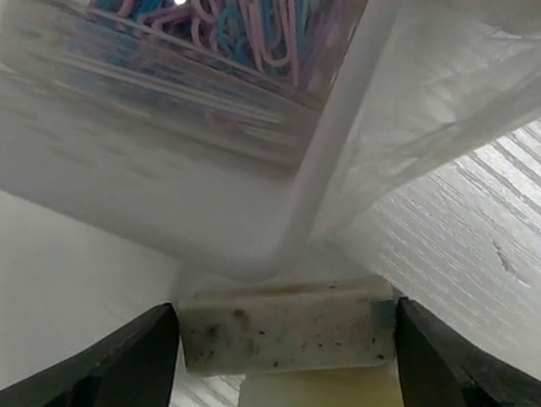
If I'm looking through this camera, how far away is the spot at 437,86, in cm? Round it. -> 14 cm or so.
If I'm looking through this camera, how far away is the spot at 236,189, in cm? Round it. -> 15 cm or so.
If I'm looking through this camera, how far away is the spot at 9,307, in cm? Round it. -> 16 cm or so.
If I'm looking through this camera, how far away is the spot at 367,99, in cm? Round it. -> 14 cm or so.
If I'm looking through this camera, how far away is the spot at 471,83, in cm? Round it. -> 14 cm or so.
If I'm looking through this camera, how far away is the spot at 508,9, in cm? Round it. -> 14 cm or so.
